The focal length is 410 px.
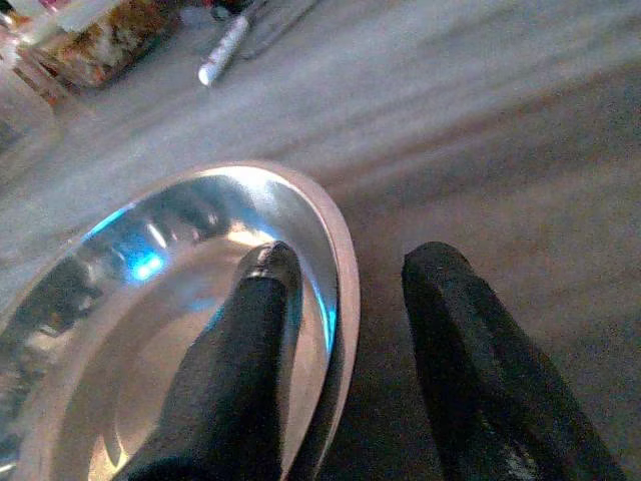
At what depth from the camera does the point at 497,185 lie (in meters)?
0.12

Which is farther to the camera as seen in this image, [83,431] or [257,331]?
[83,431]

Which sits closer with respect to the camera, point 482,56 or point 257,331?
point 257,331

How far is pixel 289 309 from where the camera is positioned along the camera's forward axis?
79 millimetres

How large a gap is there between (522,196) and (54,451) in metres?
0.18

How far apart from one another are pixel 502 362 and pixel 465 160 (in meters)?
0.09

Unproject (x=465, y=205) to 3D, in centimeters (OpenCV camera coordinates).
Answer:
(4.5, -0.9, 12.3)

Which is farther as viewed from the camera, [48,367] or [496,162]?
[48,367]

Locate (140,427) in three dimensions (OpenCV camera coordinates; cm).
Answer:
(-6.3, 6.7, 14.1)

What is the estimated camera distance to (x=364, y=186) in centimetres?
14.7

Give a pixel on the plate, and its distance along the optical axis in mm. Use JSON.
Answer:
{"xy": [150, 302], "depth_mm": 173}

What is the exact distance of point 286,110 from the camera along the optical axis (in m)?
0.21

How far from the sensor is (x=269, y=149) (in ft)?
0.63

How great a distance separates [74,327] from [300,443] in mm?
139

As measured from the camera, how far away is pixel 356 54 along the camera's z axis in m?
0.21

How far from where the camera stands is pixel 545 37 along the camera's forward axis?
0.503ft

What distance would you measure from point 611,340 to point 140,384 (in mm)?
149

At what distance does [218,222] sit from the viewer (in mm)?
170
